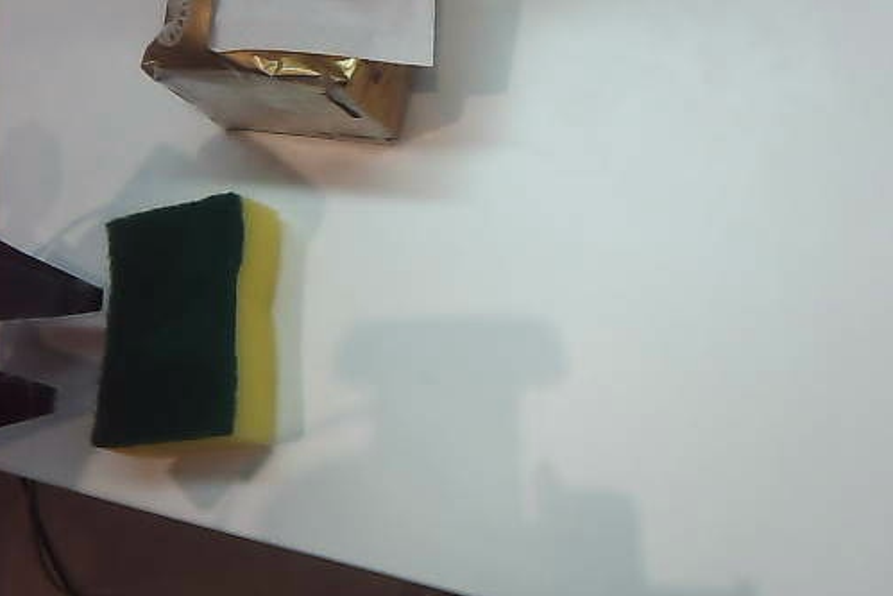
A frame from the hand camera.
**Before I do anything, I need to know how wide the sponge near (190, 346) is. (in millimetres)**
roughly 71 millimetres

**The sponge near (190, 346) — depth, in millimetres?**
roughly 335 millimetres

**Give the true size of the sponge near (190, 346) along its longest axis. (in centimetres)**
roughly 10.4 centimetres

